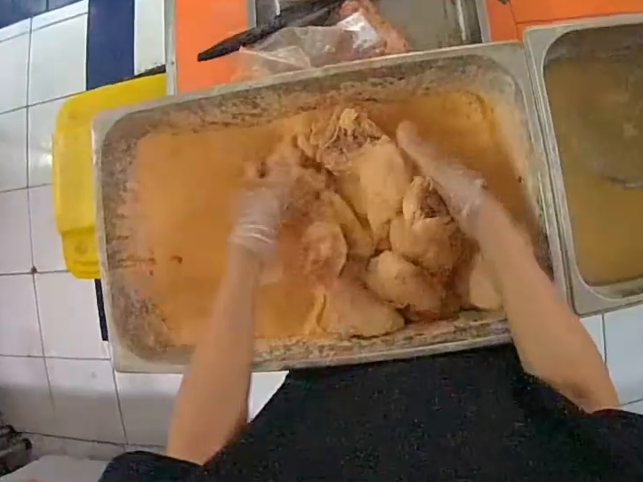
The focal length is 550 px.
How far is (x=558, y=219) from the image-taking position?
53.0 cm

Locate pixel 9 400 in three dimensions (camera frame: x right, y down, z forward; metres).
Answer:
(-1.112, 0.613, 1.683)

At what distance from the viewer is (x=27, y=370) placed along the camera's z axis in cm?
170.8

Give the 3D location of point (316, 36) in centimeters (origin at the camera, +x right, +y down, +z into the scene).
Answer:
(-0.7, -24.5, 62.9)

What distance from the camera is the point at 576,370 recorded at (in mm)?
439

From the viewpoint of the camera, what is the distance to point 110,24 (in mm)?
1639

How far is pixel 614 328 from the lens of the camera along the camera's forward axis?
136.6 cm

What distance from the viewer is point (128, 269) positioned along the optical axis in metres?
0.668

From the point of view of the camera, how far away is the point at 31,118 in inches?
66.50

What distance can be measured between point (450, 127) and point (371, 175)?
13.7 centimetres

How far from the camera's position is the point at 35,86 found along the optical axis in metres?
1.685

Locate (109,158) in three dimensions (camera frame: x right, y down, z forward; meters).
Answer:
(-0.259, -0.093, 0.631)

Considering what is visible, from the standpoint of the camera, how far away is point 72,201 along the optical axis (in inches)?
41.12
